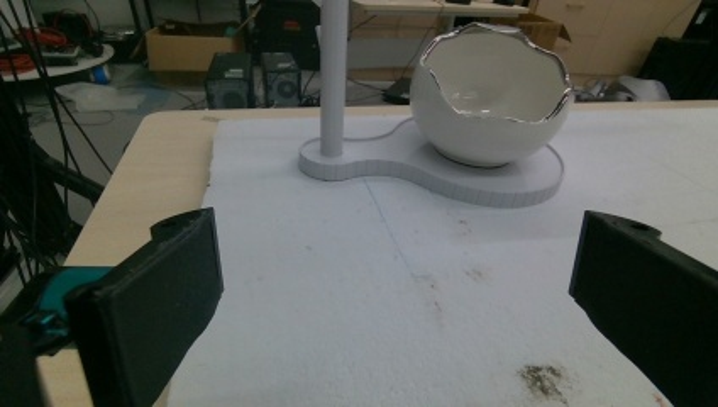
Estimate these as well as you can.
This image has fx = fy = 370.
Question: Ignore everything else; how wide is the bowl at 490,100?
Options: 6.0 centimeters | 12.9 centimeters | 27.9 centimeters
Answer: 12.9 centimeters

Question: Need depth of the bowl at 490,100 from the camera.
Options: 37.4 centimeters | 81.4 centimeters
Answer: 37.4 centimeters

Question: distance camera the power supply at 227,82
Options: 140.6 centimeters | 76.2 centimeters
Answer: 140.6 centimeters

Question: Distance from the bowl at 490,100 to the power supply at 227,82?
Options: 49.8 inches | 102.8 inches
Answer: 49.8 inches

